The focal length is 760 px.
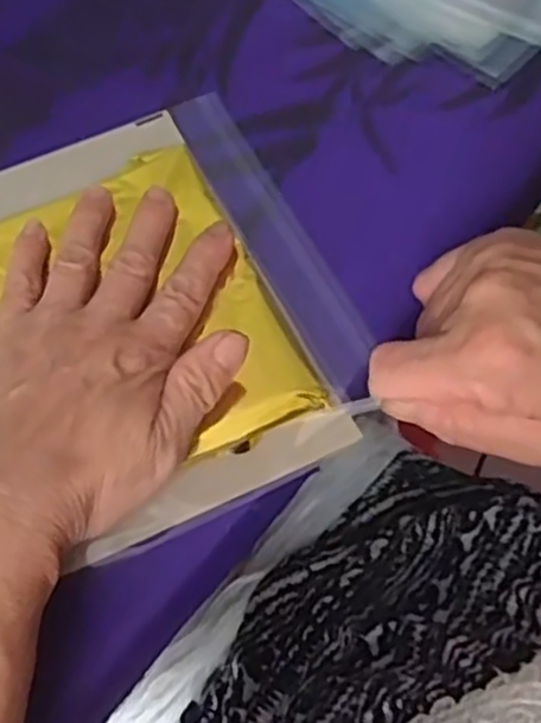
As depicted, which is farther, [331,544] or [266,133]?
[331,544]

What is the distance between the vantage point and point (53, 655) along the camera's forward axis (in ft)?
0.896

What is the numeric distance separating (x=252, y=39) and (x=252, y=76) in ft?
0.087

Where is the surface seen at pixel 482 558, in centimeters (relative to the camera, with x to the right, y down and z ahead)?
(8.8, 8.5, 35.3)

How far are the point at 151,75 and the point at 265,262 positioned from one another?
0.126 m

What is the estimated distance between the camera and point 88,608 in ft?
0.933

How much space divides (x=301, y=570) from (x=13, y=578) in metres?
0.288

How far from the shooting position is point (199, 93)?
39.6cm

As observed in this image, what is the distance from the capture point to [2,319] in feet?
1.014

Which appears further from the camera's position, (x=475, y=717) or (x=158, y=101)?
(x=158, y=101)

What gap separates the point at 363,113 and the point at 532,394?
195 mm

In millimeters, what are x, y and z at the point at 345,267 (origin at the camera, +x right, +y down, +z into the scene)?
(32, -44, 366)

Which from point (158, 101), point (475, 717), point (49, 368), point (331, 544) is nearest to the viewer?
point (475, 717)

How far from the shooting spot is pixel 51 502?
25.7 centimetres

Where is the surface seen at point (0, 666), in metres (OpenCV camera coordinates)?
(-0.085, 0.096, 0.230)

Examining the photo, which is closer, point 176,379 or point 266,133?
point 176,379

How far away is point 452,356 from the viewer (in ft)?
0.932

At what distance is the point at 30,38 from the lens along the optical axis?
38.2 cm

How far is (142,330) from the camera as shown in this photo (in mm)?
309

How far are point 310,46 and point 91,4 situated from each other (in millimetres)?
121

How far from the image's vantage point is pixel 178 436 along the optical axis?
0.939 ft

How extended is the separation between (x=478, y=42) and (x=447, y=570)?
0.265 metres

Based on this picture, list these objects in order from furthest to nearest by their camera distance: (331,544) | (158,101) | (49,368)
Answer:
(331,544) > (158,101) > (49,368)
